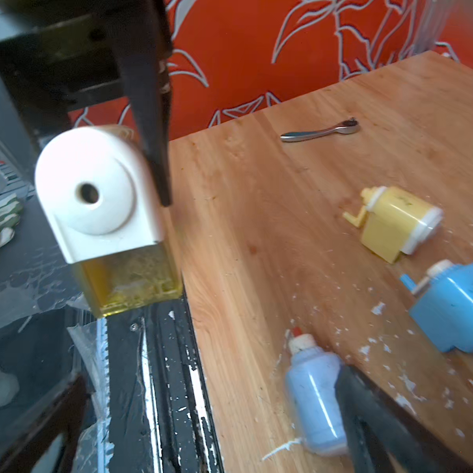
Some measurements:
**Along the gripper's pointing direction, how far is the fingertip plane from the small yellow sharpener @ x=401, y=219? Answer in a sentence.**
The along-axis distance from the fingertips to the small yellow sharpener @ x=401, y=219 works out to 22.5 centimetres.

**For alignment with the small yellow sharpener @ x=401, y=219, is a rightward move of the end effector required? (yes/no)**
Yes.

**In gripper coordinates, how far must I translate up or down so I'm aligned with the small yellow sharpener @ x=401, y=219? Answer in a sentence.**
The up/down move of the end effector in its own frame that lines it up with the small yellow sharpener @ x=401, y=219 is 4.1 centimetres down.

